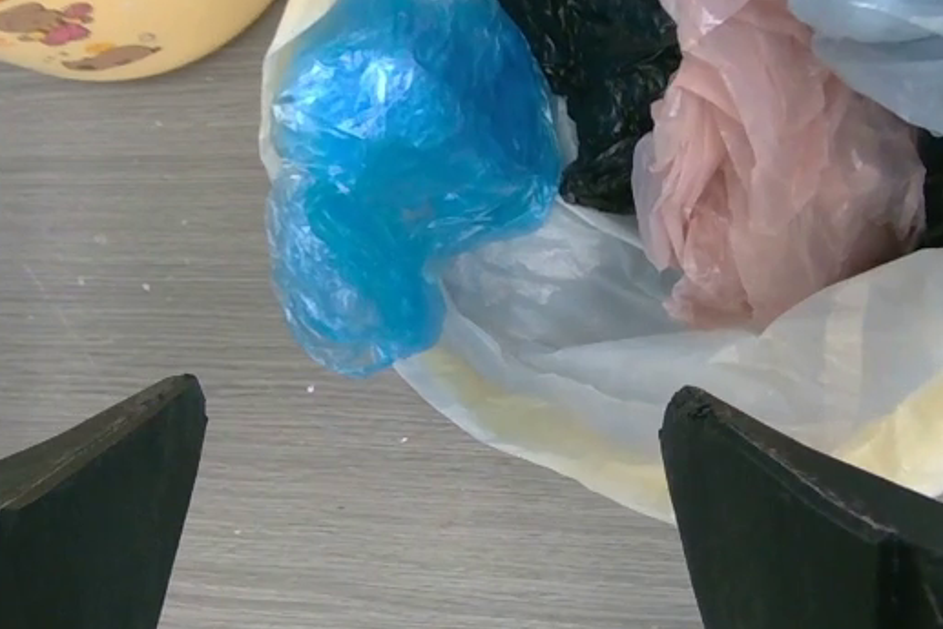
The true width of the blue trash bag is 0.119 metres.
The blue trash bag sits 0.250 metres from the camera.
